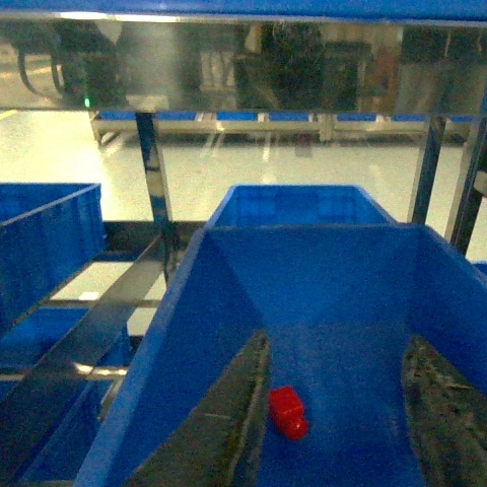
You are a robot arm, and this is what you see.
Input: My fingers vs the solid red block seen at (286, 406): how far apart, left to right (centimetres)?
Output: That's 2.6 centimetres to the left.
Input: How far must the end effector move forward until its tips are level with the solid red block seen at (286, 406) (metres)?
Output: Something like 0.232 metres.
